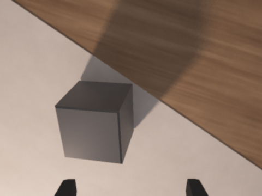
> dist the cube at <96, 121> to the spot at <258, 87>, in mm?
122 mm or so.
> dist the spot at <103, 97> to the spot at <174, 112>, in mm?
64 mm or so.
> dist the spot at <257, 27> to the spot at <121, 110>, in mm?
108 mm or so.
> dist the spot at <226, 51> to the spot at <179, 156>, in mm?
105 mm or so.
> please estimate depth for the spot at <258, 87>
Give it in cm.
18.6 cm or so.
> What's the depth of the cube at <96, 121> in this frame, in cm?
Roughly 17.1 cm from the viewpoint.
